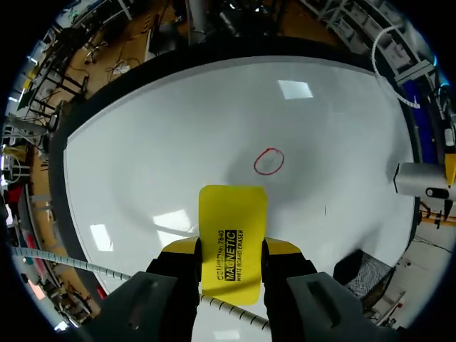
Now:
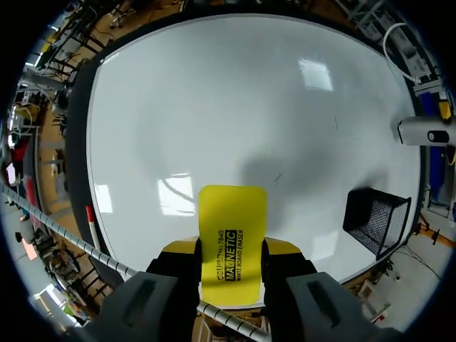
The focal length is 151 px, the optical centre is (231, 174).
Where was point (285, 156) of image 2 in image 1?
hidden
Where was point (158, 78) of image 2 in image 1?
[124, 190]
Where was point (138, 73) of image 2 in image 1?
[102, 177]
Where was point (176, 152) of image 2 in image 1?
hidden
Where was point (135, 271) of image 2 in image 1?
hidden
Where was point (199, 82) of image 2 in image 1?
[167, 199]
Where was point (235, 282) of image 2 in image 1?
moved
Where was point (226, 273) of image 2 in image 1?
moved
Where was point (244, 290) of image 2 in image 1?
moved
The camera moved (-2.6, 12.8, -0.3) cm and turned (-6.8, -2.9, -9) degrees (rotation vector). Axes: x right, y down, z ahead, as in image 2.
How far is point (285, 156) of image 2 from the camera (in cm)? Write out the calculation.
Same point in image 1: hidden, so can't triangulate
Estimated depth ≈ 18.7 cm
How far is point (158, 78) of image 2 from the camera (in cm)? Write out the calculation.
Same point in image 1: (124, 190)
Lens distortion: too large to triangulate
Estimated depth ≈ 17.9 cm
